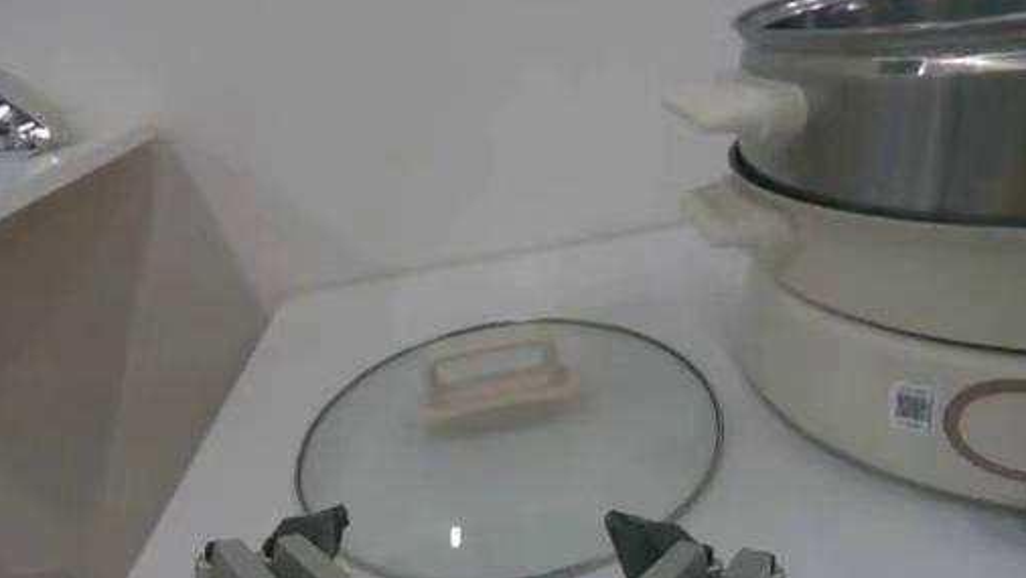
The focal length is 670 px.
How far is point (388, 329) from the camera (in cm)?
61.7
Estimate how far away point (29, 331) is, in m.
0.779
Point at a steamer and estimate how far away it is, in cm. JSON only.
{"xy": [937, 122], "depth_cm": 25.1}
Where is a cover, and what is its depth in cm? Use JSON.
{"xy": [511, 439], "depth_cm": 43.7}
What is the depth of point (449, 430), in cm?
45.5
